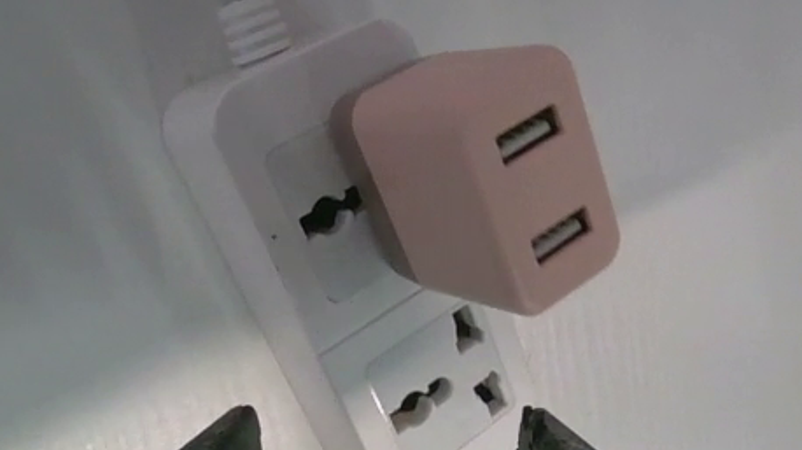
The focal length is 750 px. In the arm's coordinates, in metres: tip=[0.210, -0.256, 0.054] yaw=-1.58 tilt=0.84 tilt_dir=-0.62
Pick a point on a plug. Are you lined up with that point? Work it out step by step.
Plug: at (466, 135)
Spot straight below the gripper: (346, 398)
Error right in the image ≈ -0.004 m
Error up in the image ≈ 0.054 m
Image right, in the arm's axes = (cos(yaw), sin(yaw)) = (cos(-1.58), sin(-1.58)) = (-0.009, -1.000)
Image up, in the arm's axes = (-sin(yaw), cos(yaw)) = (1.000, -0.009)
Move = error right × image right + error up × image up = -0.004 × (-0.009, -1.000) + 0.054 × (1.000, -0.009) = (0.054, 0.004) m
Goal = tip + move = (0.210, -0.256) + (0.054, 0.004) = (0.264, -0.252) m
Distance to move = √(0.054² + 0.004²) = 0.054 m
Lined up (within 0.02 m)? 0.054 ≥ 0.02, so no
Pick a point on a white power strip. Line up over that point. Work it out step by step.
White power strip: at (400, 359)
Spot straight below the gripper: (346, 398)
Error right in the image ≈ 0.013 m
Error up in the image ≈ 0.007 m
Image right, in the arm's axes = (cos(yaw), sin(yaw)) = (cos(-1.58), sin(-1.58)) = (-0.009, -1.000)
Image up, in the arm's axes = (-sin(yaw), cos(yaw)) = (1.000, -0.009)
Move = error right × image right + error up × image up = 0.013 × (-0.009, -1.000) + 0.007 × (1.000, -0.009) = (0.007, -0.013) m
Goal = tip + move = (0.210, -0.256) + (0.007, -0.013) = (0.217, -0.269) m
Distance to move = √(0.007² + (-0.013)²) = 0.015 m
Lined up before the move (within 0.02 m)? 0.015 < 0.02, so yes
